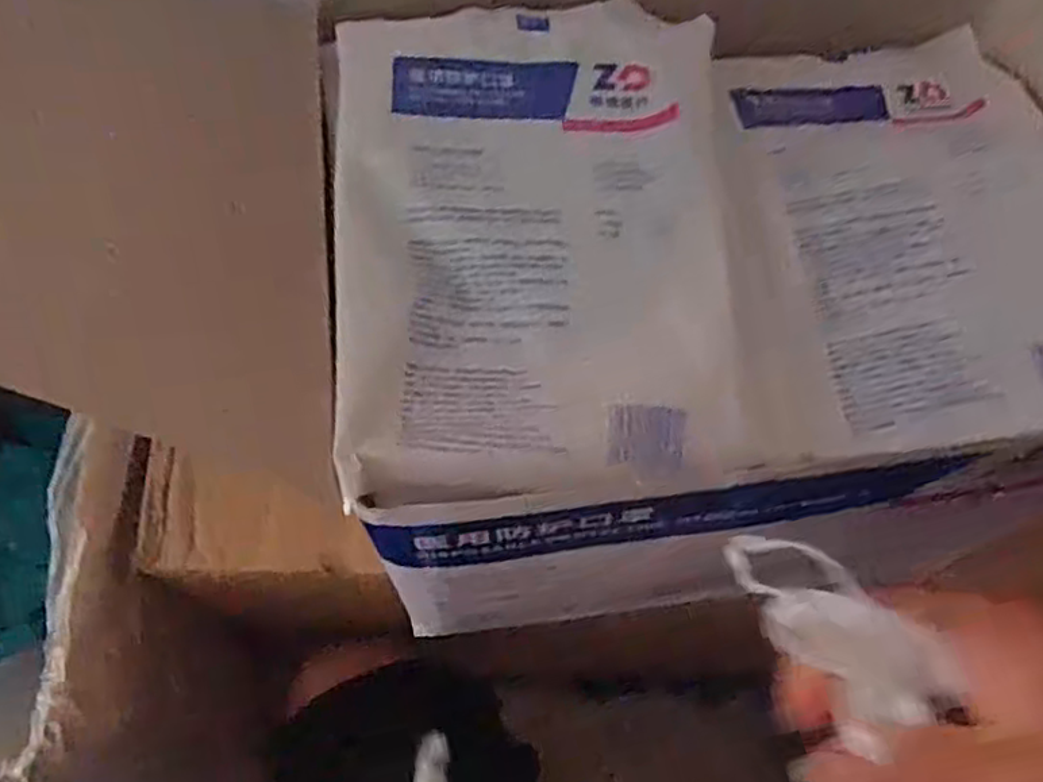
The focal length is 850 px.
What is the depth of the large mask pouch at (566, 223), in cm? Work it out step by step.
Opposite edges: (539, 9), (539, 491)
True size: about 15.5 cm
Size in the image = 491 - 9 = 482 px
Depth = focal length * true size / size in the image = 850 * 15.5 / 482 = 27.3 cm
